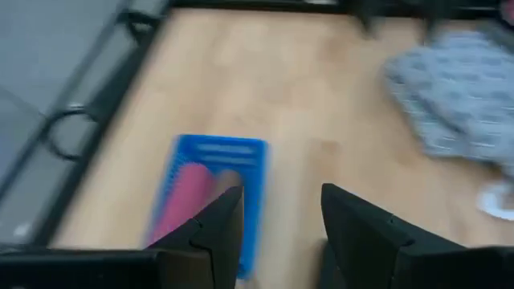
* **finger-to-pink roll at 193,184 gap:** 0.202 m
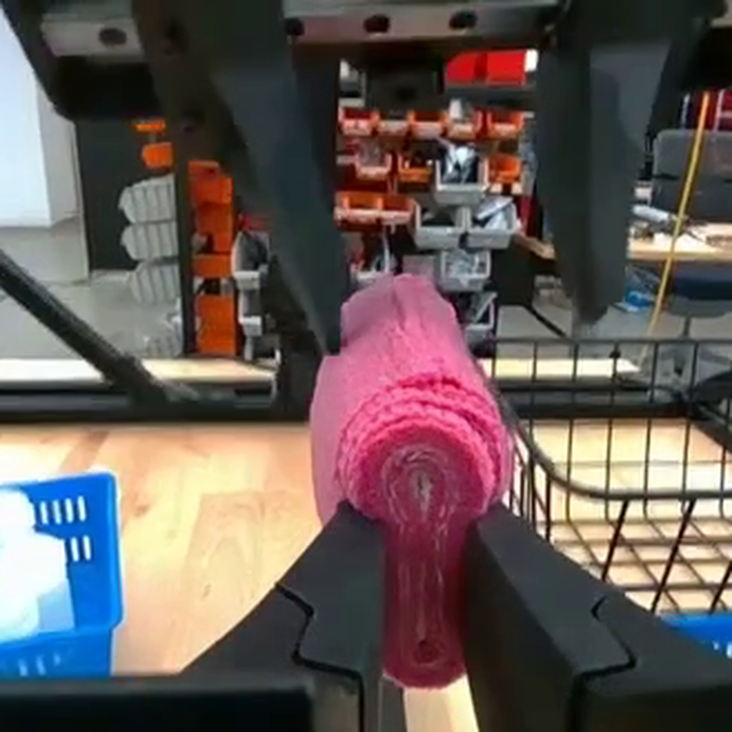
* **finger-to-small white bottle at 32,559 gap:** 0.288 m
